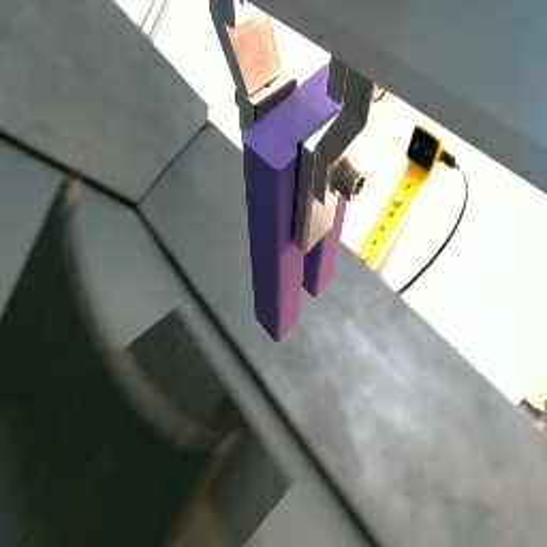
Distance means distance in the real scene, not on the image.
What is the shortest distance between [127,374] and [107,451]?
0.063 ft

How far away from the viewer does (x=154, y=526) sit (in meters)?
0.095

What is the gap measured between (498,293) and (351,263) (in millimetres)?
204

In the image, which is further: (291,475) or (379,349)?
(379,349)

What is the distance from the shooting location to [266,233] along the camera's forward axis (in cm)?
13.1

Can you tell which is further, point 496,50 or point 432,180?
point 432,180

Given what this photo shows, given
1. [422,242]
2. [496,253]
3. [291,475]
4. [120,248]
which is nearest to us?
[291,475]

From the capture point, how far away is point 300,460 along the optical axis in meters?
0.292

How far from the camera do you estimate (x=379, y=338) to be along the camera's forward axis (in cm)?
37.4

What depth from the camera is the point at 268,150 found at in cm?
11.2

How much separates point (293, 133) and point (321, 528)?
0.218 m

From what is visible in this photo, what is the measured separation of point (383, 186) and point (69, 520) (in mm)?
521

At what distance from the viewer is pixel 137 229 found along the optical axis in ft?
1.411

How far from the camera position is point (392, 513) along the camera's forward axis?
0.277 m

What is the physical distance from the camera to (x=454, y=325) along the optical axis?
0.466 metres

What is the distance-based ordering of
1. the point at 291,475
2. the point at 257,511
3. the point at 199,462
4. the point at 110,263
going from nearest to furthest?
the point at 199,462 < the point at 257,511 < the point at 291,475 < the point at 110,263

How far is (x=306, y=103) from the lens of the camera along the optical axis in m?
0.123

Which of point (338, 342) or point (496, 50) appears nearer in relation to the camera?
point (496, 50)

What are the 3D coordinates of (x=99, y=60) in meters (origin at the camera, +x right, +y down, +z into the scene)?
(-0.217, -0.209, 0.429)

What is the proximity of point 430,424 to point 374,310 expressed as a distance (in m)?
0.110

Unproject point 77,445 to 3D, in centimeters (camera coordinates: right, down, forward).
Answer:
(-6.7, 4.5, 11.7)

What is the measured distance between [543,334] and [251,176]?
0.461 m

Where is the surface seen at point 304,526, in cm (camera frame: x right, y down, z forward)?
(2.6, 13.1, 23.0)
